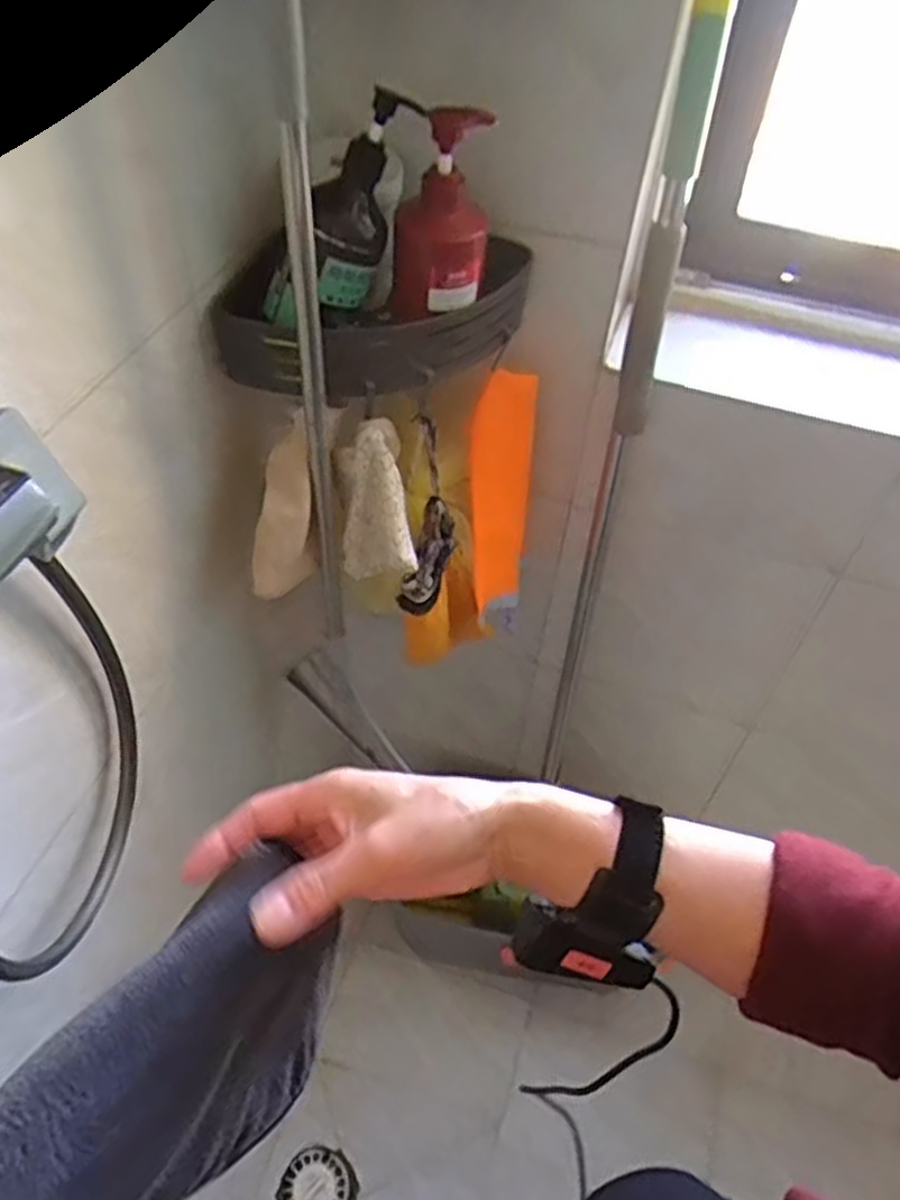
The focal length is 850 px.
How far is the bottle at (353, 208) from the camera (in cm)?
66.7
